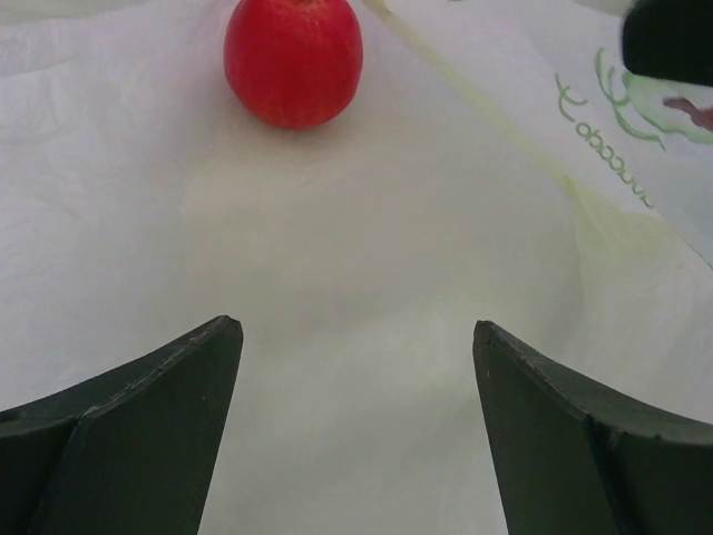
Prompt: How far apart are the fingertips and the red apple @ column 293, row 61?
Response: I estimate 16.0 centimetres.

